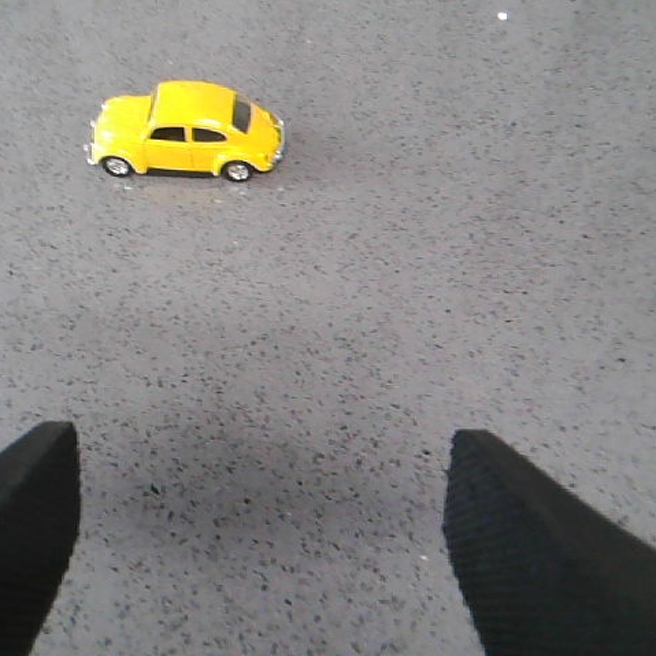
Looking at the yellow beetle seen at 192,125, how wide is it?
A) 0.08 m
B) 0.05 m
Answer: B
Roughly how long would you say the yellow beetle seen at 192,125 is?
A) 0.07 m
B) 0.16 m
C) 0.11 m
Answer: C
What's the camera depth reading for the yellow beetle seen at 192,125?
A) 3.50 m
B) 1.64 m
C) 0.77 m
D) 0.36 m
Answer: D
